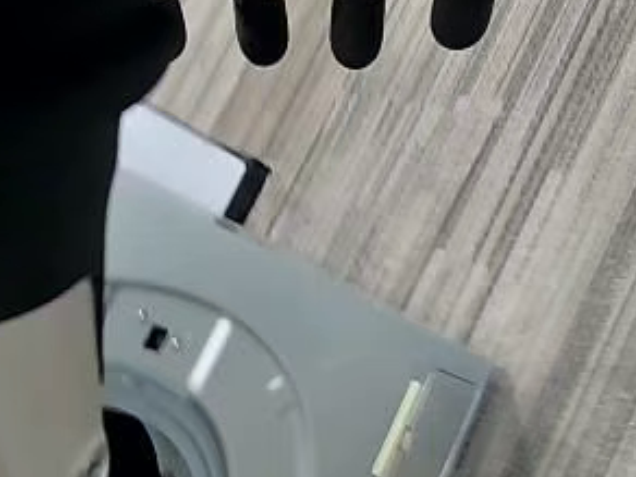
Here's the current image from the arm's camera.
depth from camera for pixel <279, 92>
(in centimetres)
Approx. 110.0 cm.
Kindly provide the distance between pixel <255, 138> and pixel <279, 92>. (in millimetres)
Approx. 85 mm.
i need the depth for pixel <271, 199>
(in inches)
Approx. 40.3 in.
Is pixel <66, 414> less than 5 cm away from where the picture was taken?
No.
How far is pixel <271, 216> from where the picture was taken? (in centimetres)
Approx. 101.0 cm.
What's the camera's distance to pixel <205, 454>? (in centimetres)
Approx. 50.8 cm.
